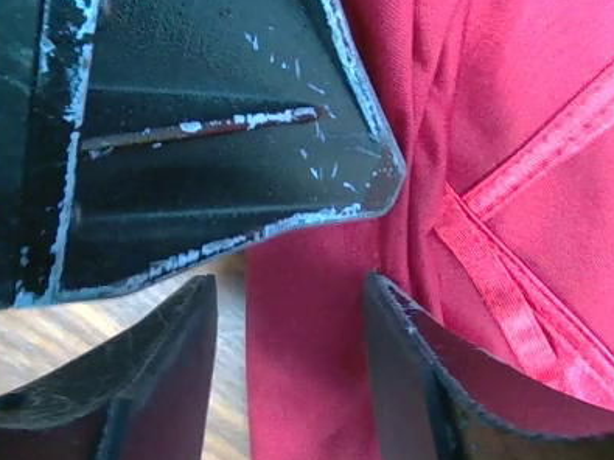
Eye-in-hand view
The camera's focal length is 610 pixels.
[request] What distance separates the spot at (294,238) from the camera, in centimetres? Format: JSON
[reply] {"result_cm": 14.5}
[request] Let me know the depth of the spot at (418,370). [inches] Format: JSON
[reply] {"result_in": 3.9}
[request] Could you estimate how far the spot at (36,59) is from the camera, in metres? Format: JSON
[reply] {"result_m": 0.059}
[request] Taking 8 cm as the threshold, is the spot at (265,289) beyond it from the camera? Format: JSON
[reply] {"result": true}
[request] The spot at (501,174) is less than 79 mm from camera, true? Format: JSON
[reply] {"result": false}
